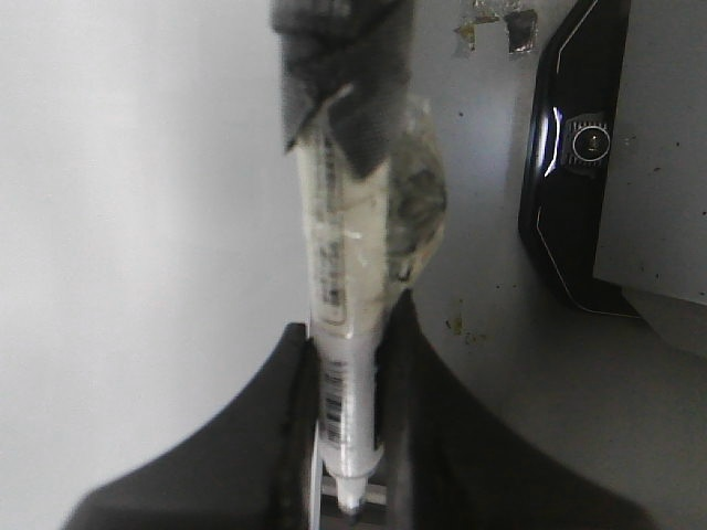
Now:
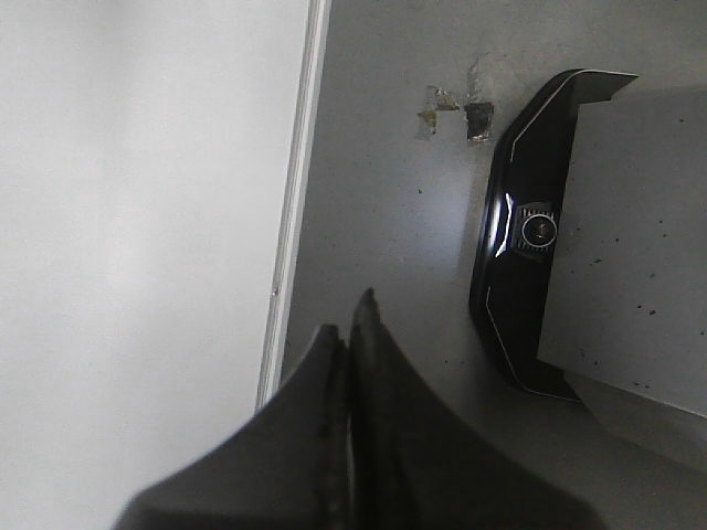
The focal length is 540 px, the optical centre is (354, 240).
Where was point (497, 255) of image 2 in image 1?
[547, 174]
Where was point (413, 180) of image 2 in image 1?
[453, 103]
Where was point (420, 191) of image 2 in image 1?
[461, 114]
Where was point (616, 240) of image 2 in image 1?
[677, 144]
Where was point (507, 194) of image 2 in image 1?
[555, 109]
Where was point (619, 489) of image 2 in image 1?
[682, 402]
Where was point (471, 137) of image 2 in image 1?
[513, 50]
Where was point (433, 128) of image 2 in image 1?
[472, 44]
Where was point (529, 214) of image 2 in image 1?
[580, 127]
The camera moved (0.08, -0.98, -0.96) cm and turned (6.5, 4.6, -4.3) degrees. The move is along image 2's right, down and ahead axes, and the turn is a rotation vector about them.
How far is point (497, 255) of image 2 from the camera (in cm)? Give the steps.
Same point in image 1: (547, 174)
Lens distortion: small
Without the rotation = (547, 174) rotated by (-6.5, -4.6, 4.3) degrees = (500, 249)
Parallax in y = 249 - 255 = -6 px, too small to triangulate
Depth by eye ≈ 91.6 cm
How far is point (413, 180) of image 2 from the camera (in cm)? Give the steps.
Same point in image 1: (453, 103)
Lens distortion: small
Without the rotation = (453, 103) rotated by (-6.5, -4.6, 4.3) degrees = (415, 174)
Parallax in y = 174 - 180 = -6 px, too small to triangulate
Depth by eye ≈ 100.2 cm
